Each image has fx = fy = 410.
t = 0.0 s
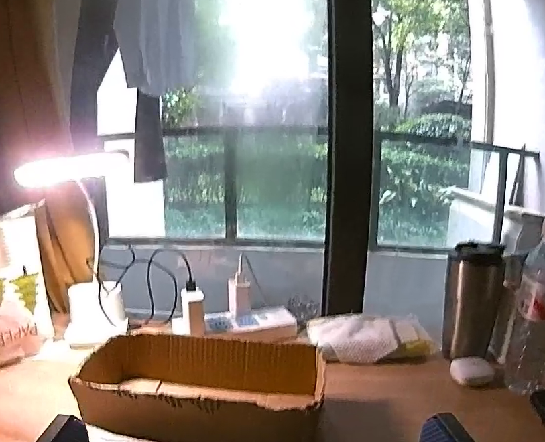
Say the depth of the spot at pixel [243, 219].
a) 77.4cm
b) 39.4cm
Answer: a
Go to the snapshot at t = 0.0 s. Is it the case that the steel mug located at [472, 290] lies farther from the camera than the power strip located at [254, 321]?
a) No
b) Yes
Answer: a
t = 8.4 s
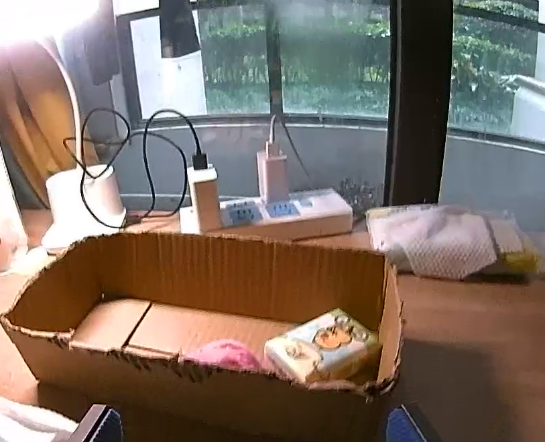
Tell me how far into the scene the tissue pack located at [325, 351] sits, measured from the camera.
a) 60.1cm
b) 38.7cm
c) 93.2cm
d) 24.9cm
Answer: d
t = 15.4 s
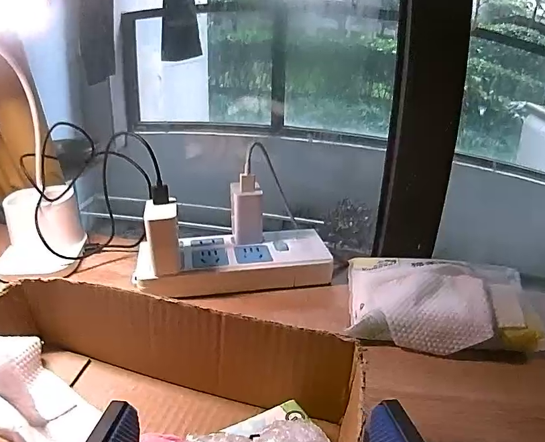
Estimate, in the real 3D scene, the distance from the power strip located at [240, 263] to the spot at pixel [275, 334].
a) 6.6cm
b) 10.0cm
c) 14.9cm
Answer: c
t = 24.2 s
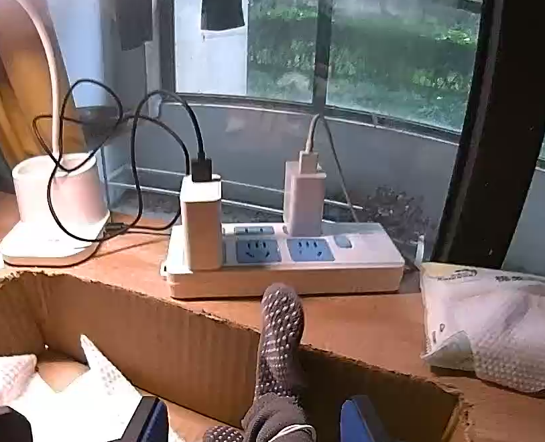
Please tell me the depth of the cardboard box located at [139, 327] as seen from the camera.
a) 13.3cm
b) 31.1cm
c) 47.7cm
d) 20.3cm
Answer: d
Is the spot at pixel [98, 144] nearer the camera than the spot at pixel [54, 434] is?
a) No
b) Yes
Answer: a
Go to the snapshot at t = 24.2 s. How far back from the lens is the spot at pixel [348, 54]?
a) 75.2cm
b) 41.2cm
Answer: b
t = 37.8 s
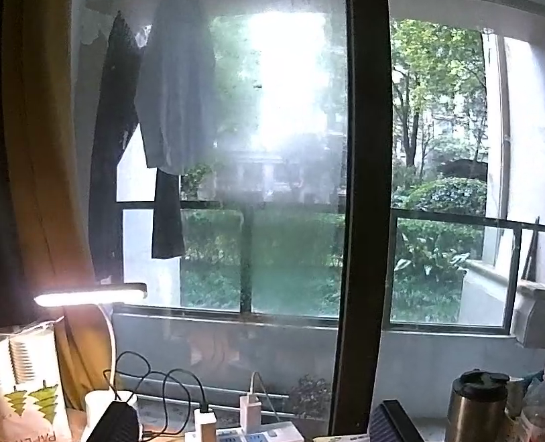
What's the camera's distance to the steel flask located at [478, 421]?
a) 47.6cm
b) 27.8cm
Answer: a
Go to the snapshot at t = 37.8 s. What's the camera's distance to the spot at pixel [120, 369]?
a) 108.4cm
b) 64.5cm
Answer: b
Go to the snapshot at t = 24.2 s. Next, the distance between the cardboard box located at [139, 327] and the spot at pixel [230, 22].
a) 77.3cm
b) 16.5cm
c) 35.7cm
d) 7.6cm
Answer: c
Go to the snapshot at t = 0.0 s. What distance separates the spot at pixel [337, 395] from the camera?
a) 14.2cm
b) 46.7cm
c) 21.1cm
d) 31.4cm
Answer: b
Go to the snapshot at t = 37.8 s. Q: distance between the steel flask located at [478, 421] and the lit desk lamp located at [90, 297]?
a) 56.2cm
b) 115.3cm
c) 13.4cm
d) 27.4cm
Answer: a
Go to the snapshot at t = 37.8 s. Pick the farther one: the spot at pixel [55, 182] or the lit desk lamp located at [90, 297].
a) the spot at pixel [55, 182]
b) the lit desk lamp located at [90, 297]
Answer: a
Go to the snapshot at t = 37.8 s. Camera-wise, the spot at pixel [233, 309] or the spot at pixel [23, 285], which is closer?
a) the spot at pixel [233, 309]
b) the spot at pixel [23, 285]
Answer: b
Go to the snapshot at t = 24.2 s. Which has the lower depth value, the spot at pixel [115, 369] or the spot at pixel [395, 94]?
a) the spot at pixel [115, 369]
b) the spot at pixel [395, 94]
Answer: a
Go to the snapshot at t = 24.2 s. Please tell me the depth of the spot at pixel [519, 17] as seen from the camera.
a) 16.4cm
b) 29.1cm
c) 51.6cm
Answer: b
